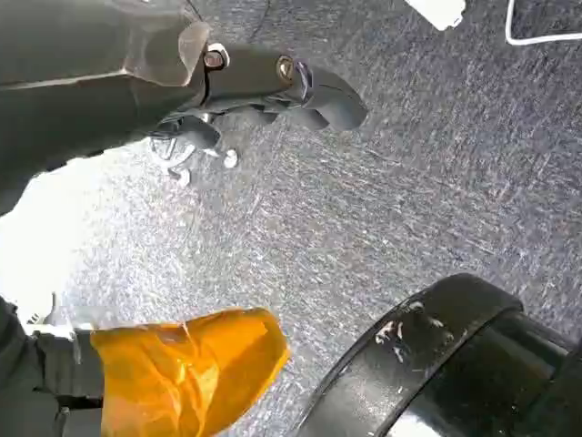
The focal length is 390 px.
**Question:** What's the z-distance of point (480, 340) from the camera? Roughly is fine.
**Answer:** 11cm.

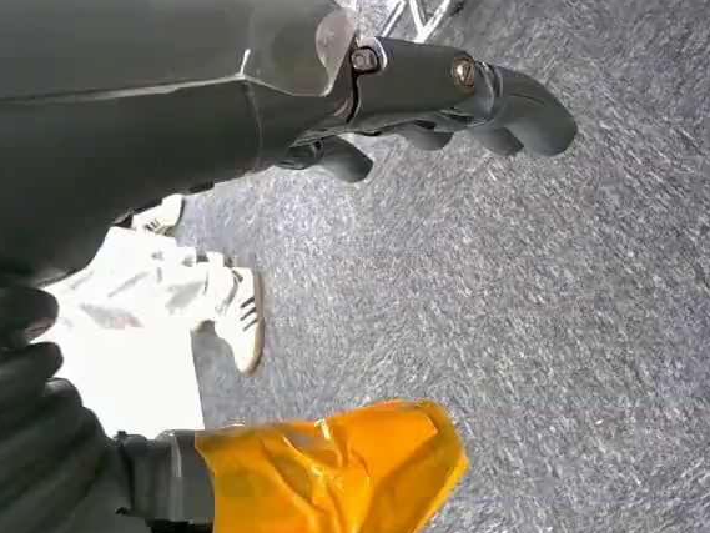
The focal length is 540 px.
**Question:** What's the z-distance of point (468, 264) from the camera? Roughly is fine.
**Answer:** 82cm.

